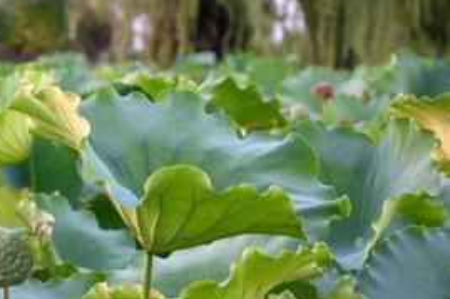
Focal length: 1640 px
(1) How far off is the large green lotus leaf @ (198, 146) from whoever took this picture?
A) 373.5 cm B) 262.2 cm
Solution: B) 262.2 cm
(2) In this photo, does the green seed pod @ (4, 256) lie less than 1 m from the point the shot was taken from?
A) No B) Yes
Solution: A) No
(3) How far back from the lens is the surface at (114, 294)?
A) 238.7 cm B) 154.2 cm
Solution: A) 238.7 cm
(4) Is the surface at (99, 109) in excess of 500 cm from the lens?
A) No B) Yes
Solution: A) No
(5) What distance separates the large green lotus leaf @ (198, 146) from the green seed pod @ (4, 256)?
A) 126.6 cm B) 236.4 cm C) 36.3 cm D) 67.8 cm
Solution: C) 36.3 cm
